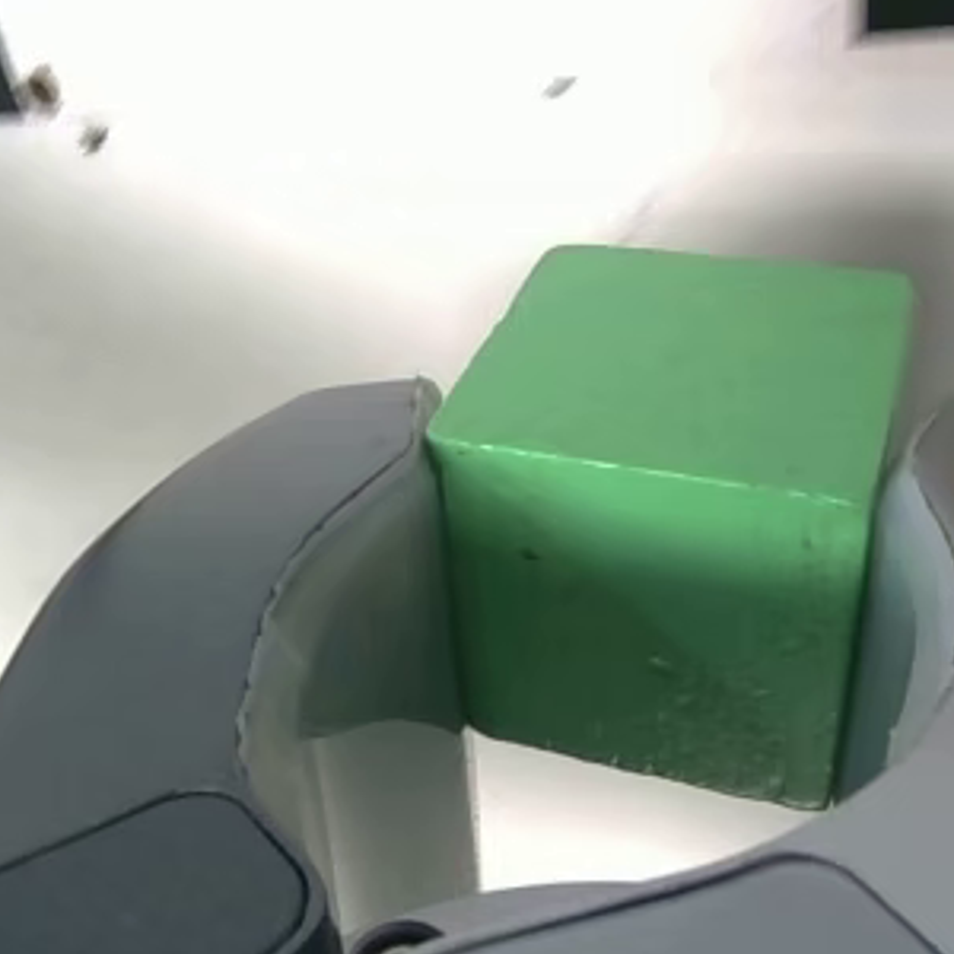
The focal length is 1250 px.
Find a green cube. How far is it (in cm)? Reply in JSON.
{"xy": [675, 513], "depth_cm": 10.3}
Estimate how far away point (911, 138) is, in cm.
21.7
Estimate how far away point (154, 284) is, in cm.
28.1
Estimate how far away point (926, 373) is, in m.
0.241
